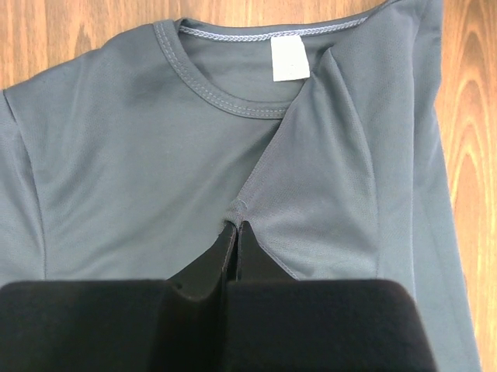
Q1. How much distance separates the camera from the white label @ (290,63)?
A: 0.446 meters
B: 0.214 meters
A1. B

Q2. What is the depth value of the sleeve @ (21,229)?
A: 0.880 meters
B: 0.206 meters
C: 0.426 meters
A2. B

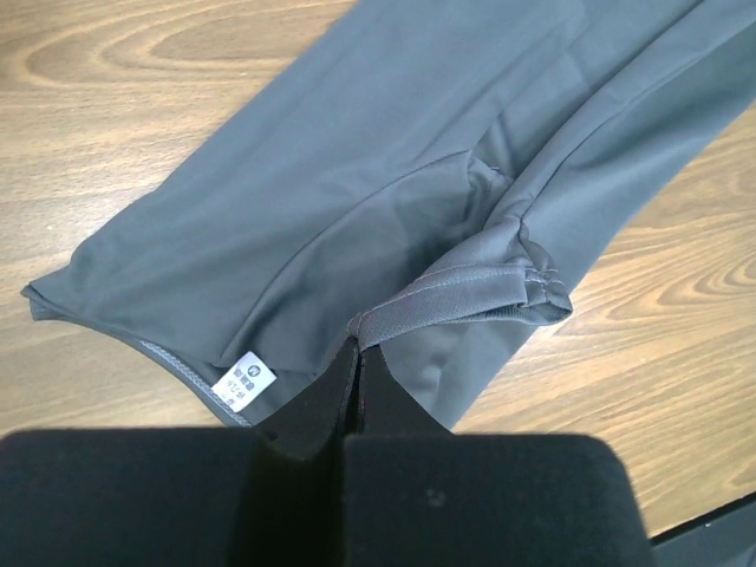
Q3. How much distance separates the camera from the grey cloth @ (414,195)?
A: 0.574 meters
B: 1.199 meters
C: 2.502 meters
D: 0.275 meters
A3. D

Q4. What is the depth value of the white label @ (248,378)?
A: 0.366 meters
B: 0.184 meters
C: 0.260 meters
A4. C

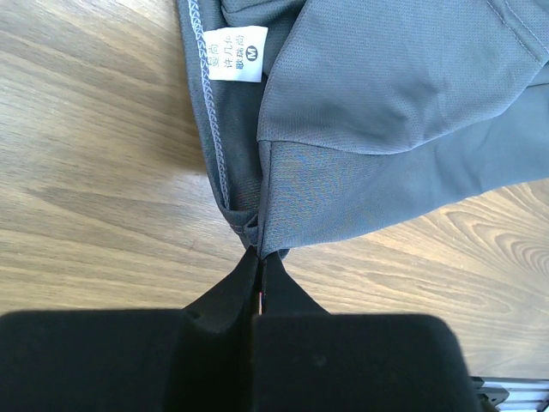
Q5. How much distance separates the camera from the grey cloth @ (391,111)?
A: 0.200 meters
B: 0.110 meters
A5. A

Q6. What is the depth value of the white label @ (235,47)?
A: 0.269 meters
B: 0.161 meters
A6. B

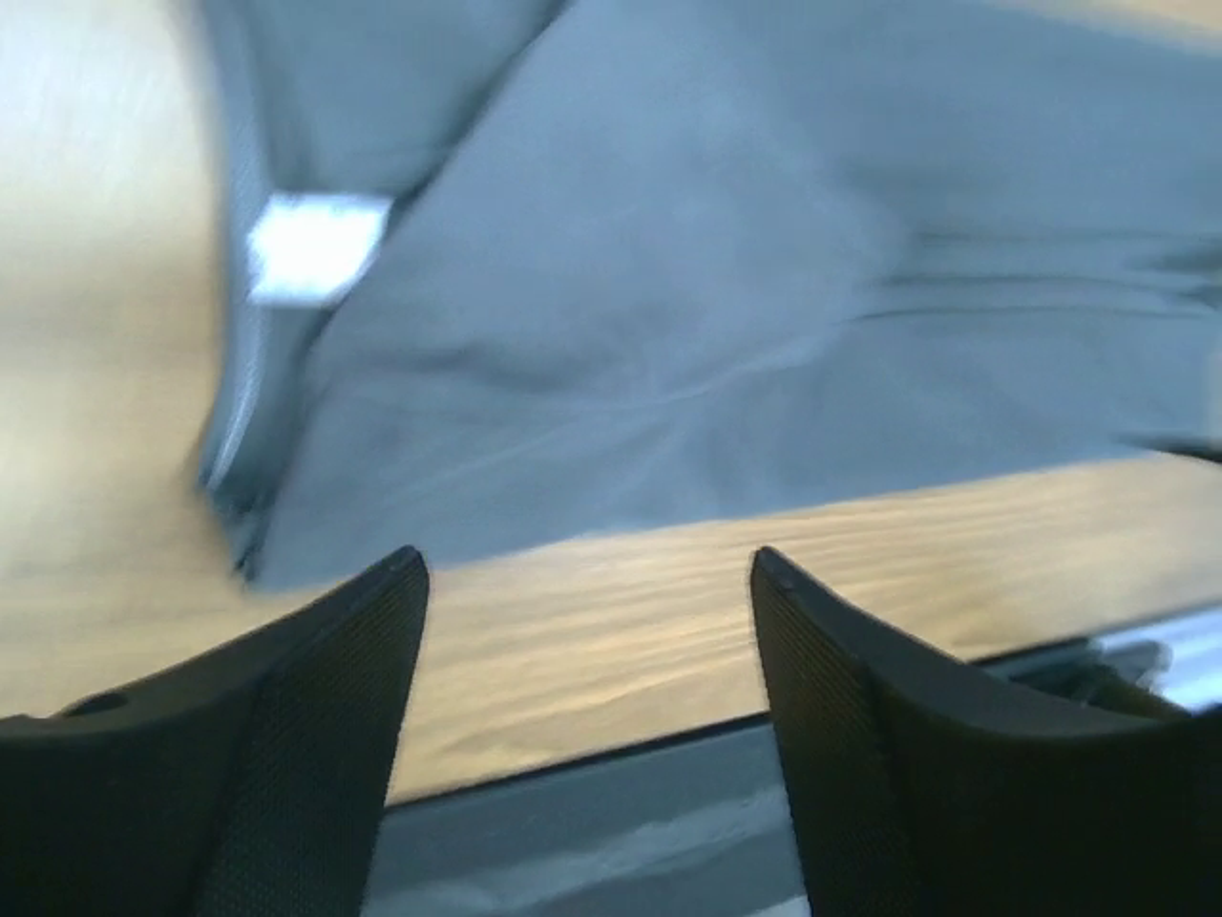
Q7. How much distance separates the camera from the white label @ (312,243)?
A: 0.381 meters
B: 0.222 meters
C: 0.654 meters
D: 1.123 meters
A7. B

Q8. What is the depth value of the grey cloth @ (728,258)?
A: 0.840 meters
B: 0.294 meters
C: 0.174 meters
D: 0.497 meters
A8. B

